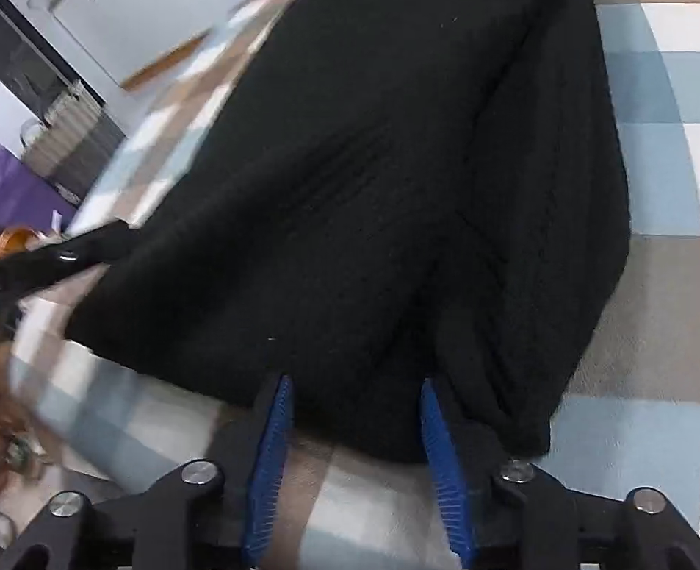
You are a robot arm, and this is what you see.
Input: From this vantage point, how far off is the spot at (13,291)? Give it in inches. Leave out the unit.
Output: 7.1
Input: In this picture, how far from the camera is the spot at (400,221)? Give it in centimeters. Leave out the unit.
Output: 13.1
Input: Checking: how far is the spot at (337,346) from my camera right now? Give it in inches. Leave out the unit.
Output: 5.0
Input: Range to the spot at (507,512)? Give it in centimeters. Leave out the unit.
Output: 6.7
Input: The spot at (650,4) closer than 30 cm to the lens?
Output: Yes.
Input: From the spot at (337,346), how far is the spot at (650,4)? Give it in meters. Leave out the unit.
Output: 0.260
